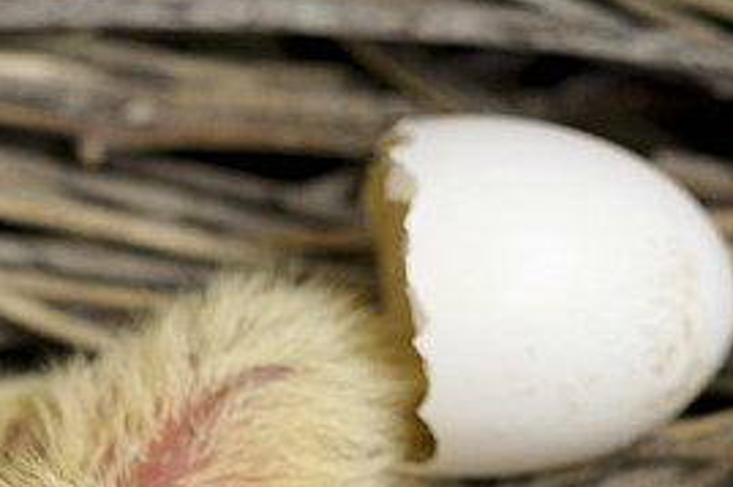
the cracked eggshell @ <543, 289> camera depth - 6.5 inches
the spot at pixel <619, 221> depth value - 6.7 inches
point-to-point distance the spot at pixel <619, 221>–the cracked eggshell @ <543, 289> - 0.4 inches
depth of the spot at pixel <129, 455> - 6.6 inches
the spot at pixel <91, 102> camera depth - 7.3 inches
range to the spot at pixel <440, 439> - 6.8 inches
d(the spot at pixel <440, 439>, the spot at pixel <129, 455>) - 1.0 inches
